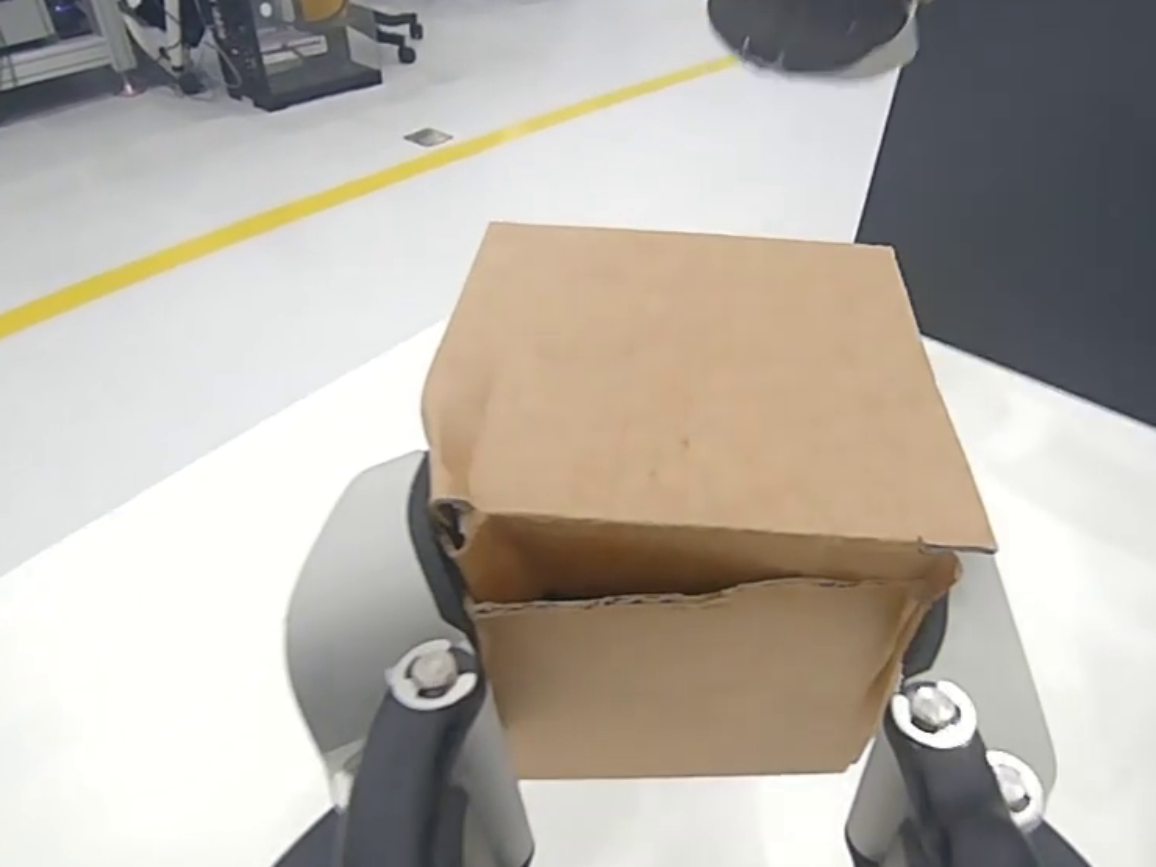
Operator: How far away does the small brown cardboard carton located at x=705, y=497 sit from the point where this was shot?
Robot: 101 mm
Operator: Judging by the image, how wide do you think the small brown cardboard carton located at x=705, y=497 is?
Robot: 75 mm
